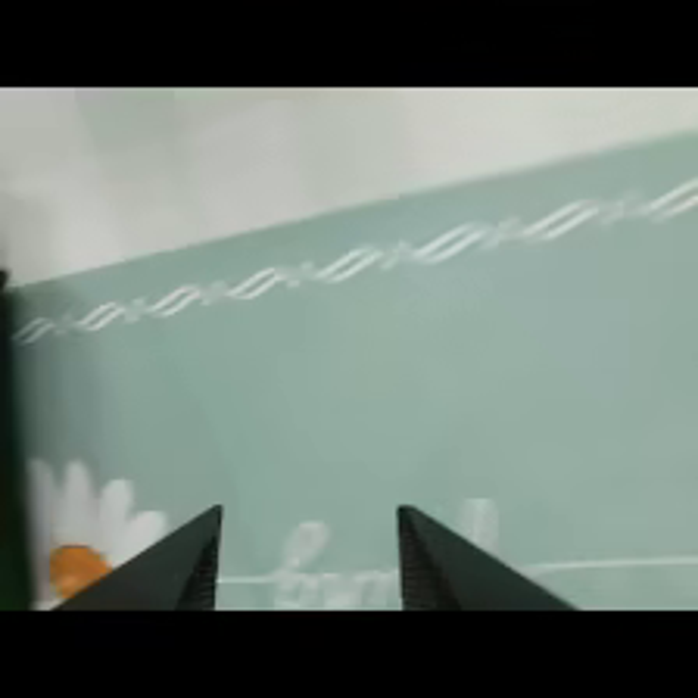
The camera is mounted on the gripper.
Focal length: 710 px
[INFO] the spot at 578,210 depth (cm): 22.4
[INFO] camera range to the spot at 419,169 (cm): 23.8
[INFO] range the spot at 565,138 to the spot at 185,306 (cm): 14.7
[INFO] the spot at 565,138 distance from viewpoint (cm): 22.3
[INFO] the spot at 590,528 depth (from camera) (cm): 24.2
